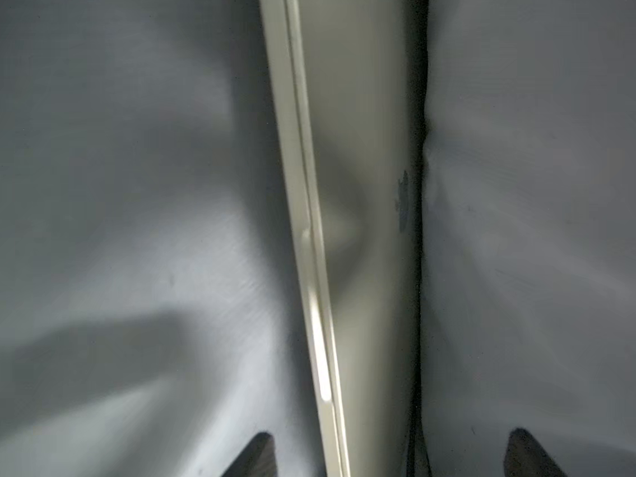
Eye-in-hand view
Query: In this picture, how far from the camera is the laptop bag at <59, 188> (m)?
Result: 0.079 m.
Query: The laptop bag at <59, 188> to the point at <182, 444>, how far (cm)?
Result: 7.0 cm.
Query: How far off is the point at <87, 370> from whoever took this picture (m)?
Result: 0.091 m.
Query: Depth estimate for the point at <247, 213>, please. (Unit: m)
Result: 0.110 m.
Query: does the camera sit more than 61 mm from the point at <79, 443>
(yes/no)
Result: Yes.
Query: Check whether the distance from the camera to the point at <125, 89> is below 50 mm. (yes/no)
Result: No.
